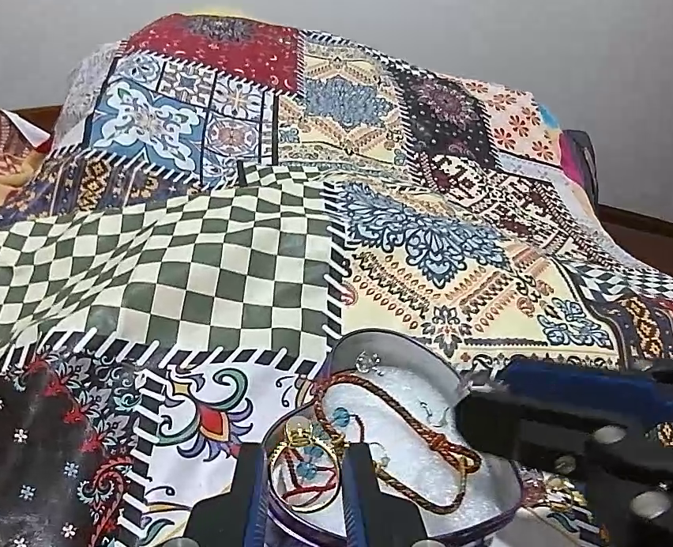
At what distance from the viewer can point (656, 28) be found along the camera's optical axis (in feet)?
4.364

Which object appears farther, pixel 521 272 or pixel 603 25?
pixel 603 25

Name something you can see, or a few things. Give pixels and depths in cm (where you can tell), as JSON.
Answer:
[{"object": "ring", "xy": [306, 471]}, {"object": "gold cord", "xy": [417, 459]}, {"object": "quilt", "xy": [180, 270], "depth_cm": 22.8}, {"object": "heart-shaped tin", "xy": [494, 500], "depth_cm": 16.3}]

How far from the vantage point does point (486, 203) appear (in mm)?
582

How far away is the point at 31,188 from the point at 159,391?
1.046 feet

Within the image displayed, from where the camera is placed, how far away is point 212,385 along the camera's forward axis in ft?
0.657

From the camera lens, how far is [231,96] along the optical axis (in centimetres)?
57.2

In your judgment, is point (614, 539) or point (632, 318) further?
point (632, 318)

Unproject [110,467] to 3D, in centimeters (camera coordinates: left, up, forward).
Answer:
(9.2, -7.7, 17.2)

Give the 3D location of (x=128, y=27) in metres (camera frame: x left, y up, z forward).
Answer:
(0.586, 0.741, 1.199)

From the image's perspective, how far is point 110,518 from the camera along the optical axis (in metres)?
0.153

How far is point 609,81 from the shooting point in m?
1.476

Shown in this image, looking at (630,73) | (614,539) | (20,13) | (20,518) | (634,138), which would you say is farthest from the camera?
(634,138)

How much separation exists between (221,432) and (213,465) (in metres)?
0.015

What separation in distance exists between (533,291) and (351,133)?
37.1cm

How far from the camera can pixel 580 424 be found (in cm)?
10.6

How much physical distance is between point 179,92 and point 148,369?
0.431m

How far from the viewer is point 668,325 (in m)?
0.294
